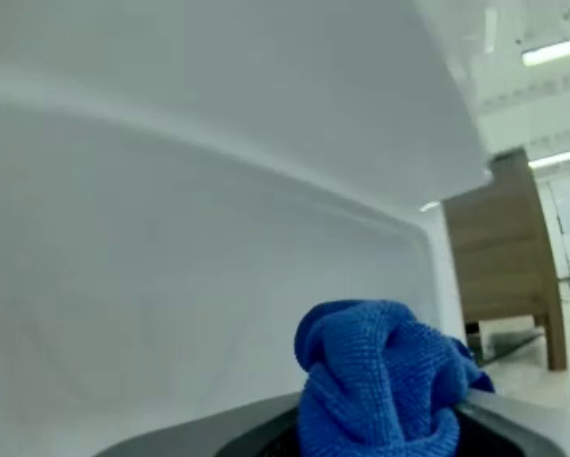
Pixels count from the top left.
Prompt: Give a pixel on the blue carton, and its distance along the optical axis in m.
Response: I can't tell, because I don't see any blue carton.

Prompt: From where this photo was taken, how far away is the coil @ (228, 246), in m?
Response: I'd need a view that shows the coil, and this one doesn't.

